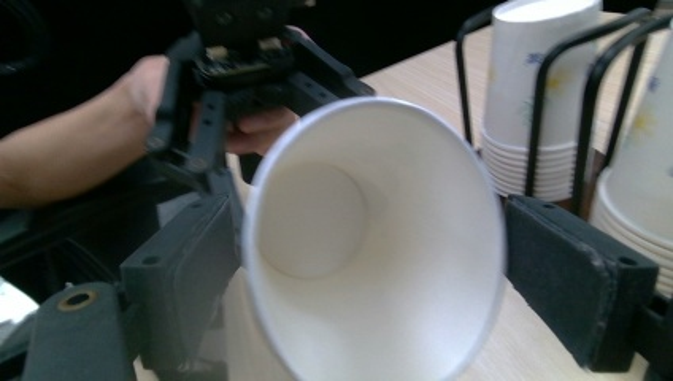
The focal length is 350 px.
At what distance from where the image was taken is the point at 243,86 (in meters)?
0.180

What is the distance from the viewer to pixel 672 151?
13.1 centimetres

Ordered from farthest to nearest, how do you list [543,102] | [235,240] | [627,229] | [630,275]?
[543,102]
[627,229]
[235,240]
[630,275]

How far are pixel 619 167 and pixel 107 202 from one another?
478 mm

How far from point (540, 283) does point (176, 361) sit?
8.2cm

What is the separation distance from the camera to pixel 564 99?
0.200 metres

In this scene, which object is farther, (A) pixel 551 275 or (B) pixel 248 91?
(B) pixel 248 91

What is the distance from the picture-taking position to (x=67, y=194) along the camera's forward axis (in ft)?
1.305

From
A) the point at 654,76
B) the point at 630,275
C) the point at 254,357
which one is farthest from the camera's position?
the point at 254,357

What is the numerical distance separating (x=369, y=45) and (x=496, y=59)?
3.033ft

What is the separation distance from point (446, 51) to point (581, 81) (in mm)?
376

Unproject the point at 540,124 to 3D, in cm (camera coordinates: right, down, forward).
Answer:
(11.9, -3.9, 19.9)

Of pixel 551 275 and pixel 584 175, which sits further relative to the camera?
pixel 584 175

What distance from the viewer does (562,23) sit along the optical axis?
0.593 feet

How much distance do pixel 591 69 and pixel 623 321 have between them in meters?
0.130

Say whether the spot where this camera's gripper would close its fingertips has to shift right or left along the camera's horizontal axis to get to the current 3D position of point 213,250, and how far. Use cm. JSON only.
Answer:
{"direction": "left", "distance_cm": 3.8}

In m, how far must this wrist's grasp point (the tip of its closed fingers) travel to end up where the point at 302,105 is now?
0.090

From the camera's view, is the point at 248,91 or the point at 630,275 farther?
the point at 248,91

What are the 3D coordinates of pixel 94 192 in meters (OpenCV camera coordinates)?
(-0.291, 0.002, 0.414)

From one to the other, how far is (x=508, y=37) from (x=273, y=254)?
18.0 centimetres

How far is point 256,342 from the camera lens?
9.32 inches

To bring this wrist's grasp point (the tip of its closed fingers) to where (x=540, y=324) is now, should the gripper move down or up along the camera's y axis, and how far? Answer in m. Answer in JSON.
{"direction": "down", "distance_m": 0.067}

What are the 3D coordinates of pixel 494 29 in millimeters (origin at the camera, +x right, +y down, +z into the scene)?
(98, -99, 210)

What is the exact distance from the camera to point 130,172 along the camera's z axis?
423 millimetres

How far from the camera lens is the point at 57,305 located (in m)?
0.058

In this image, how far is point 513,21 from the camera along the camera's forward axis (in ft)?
0.630

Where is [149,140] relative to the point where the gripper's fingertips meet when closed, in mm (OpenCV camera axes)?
(-90, -30, 37)
